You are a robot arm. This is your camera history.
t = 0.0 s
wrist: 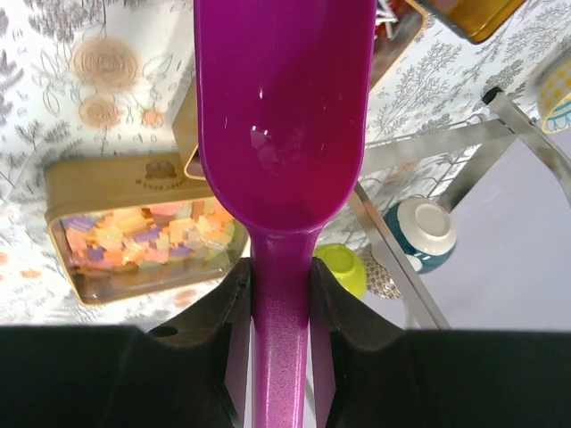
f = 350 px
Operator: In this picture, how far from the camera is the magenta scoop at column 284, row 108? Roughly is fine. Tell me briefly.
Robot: About 4 in from the camera.
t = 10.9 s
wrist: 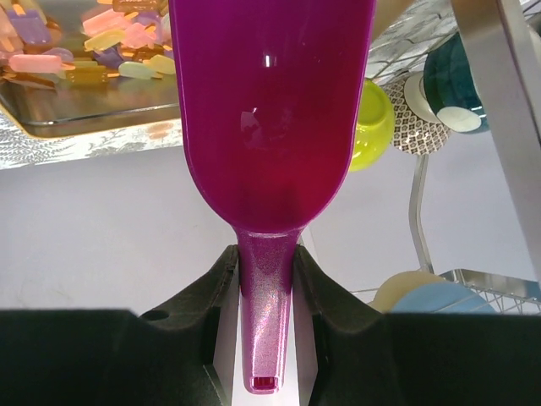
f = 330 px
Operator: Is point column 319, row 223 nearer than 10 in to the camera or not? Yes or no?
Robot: no
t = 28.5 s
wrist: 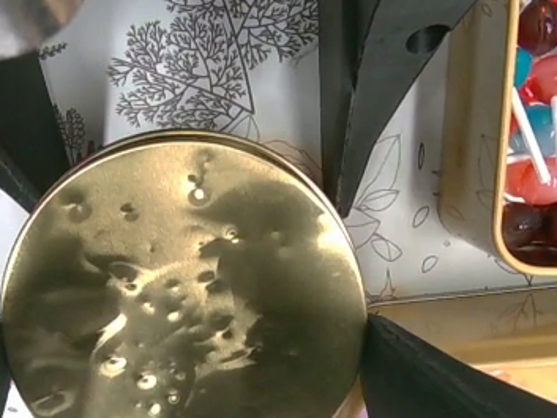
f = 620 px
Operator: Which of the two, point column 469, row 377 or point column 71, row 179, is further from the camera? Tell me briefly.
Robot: Probably point column 71, row 179.
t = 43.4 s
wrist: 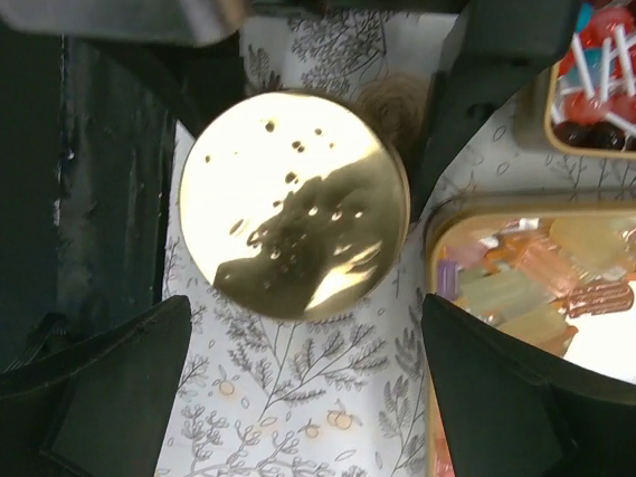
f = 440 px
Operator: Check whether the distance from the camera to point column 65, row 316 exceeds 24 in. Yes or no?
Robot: no
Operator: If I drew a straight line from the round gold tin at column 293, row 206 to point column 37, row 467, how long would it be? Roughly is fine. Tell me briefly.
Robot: Roughly 4 in.
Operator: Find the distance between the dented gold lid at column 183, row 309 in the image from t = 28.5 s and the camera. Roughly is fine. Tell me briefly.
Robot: Roughly 5 in from the viewpoint.
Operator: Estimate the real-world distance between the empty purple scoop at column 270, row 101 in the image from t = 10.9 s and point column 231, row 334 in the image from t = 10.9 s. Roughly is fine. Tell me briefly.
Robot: Around 3 in.
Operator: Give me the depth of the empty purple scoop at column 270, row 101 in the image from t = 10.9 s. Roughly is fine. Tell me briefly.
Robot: Roughly 4 in from the viewpoint.
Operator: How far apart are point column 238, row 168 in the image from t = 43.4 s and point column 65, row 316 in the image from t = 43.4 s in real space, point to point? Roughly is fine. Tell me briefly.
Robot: About 7 in.
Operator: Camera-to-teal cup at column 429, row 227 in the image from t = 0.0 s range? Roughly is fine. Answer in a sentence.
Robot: The teal cup at column 429, row 227 in the image from t = 0.0 s sits about 19 in away.
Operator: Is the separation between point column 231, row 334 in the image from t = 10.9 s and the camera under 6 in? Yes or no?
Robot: yes
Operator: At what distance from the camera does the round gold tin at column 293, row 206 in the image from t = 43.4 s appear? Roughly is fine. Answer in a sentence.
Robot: The camera is 6 in from the round gold tin at column 293, row 206 in the image from t = 43.4 s.
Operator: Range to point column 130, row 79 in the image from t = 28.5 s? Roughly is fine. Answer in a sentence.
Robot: I'd estimate 8 in.
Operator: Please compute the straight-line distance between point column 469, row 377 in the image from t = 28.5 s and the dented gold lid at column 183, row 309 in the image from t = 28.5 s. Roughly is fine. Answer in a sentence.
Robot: The distance is about 2 in.
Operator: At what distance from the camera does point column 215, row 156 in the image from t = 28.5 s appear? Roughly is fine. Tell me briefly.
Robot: Estimated at 5 in.
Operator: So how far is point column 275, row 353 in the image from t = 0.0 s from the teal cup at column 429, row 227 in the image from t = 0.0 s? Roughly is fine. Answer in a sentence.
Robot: It comes to 16 in.
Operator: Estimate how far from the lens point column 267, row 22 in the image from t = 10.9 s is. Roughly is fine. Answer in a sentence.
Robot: I'd say 4 in.
